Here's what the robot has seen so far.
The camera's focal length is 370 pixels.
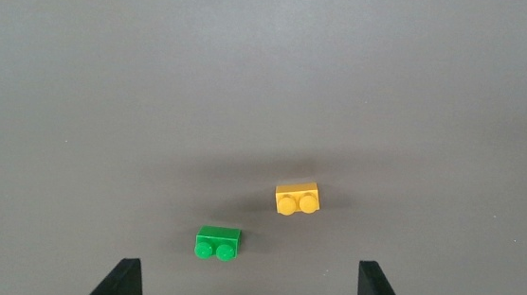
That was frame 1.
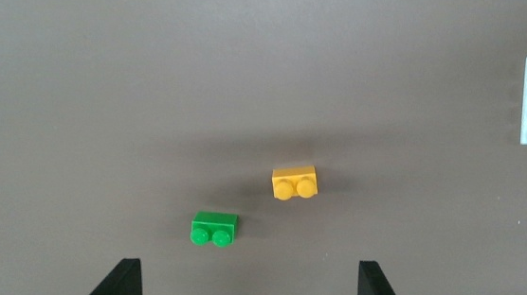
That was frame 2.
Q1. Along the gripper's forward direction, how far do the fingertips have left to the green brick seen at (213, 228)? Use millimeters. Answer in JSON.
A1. {"answer_mm": 349}

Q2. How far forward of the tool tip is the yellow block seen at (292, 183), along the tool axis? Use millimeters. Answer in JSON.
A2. {"answer_mm": 354}

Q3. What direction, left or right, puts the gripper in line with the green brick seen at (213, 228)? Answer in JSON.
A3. {"answer": "left"}

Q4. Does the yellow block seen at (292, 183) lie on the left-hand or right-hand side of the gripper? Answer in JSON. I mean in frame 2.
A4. {"answer": "right"}

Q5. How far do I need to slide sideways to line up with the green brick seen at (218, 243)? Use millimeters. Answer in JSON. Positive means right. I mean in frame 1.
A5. {"right_mm": -72}

